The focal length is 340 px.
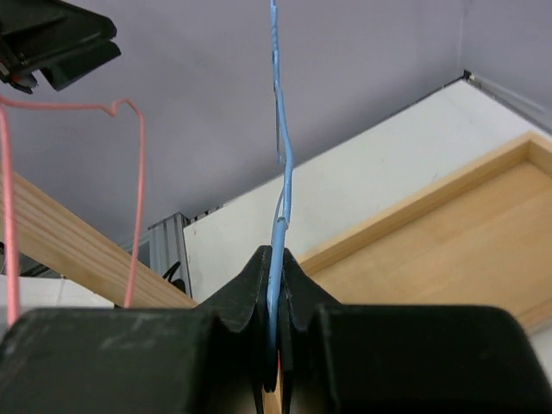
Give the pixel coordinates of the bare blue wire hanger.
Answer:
(281, 216)

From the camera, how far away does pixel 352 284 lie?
54.1 centimetres

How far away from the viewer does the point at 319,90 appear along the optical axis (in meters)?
0.70

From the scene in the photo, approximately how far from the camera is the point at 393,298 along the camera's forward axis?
503mm

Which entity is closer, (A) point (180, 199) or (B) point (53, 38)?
(B) point (53, 38)

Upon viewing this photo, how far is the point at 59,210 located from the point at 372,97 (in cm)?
67.3

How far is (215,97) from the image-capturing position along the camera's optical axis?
2.116ft

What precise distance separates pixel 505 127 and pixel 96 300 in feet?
2.46

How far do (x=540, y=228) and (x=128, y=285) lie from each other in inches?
21.24

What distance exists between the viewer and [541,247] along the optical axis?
46.4 centimetres

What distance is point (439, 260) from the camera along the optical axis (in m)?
0.51

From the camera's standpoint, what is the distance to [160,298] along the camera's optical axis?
0.32 metres

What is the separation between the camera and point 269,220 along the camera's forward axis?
27.47 inches

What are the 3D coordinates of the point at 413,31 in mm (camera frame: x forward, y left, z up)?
(673, -279, 349)

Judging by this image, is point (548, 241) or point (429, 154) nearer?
point (548, 241)

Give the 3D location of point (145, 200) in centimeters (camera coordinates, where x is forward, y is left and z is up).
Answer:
(76.7, 29.2, 1.2)

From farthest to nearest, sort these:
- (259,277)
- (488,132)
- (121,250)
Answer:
(488,132) → (121,250) → (259,277)

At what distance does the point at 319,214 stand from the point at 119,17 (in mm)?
465
